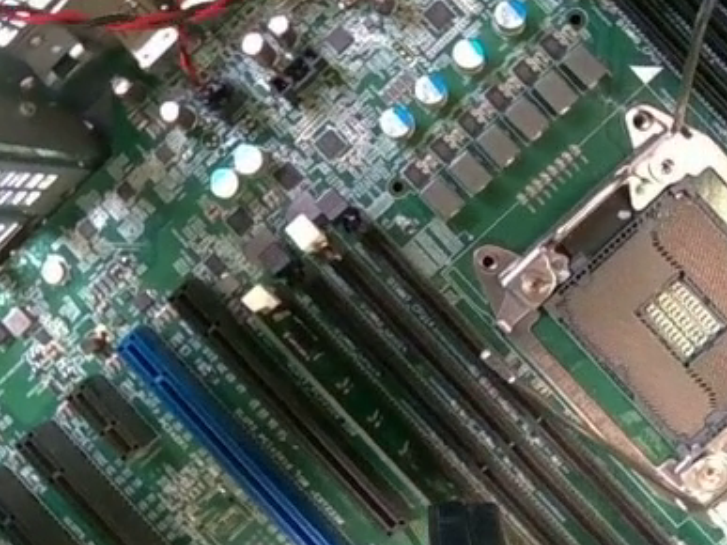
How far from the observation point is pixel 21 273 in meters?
0.221

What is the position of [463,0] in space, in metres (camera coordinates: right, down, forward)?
(0.027, -0.075, 0.199)

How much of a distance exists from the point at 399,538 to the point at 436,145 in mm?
112

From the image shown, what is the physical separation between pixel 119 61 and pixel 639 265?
0.154 meters

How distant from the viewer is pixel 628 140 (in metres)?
0.197

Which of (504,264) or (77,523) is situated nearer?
(504,264)

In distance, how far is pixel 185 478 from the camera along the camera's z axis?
0.220m

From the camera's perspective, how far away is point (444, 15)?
0.200 m

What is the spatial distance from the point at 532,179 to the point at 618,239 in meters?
0.028

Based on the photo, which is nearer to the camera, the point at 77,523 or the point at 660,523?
the point at 660,523

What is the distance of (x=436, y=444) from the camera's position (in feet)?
0.690

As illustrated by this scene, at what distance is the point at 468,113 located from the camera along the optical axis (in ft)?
0.659

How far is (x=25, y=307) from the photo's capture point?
8.72 inches

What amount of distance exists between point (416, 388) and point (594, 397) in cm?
5.0

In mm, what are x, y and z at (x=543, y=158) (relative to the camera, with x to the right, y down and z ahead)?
(50, -31, 200)

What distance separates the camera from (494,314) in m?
0.204

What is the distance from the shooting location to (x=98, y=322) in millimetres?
220

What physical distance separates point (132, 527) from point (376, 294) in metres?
0.099

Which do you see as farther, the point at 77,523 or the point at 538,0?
the point at 77,523

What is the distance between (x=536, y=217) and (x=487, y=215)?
0.013 metres

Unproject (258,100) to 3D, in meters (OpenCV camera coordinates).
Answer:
(-0.029, -0.049, 0.209)
